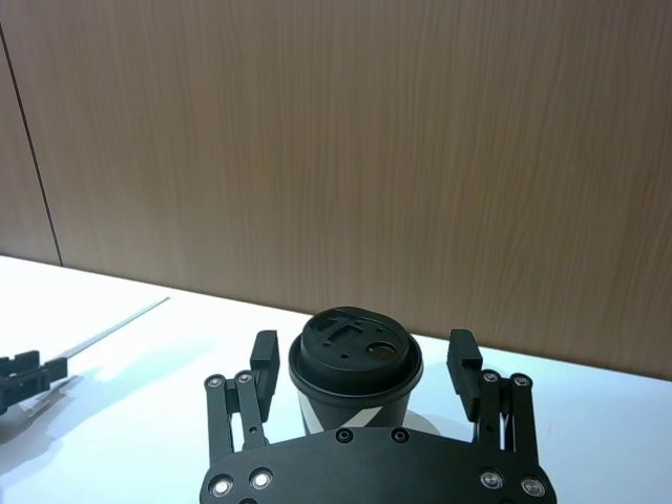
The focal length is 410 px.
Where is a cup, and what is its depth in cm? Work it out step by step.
Pixel: (355, 362)
Opposite edges: (290, 373), (421, 362)
Apparent size = sqrt((421 - 290)**2 + (373 - 362)**2) = 131 px
Physical size ~ 8.6 cm
Depth = focal length * physical size / apparent size = 410 * 8.6 / 131 = 26.9 cm
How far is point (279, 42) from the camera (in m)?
0.41
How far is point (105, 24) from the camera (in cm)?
46.0
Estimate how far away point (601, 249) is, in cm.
38.7
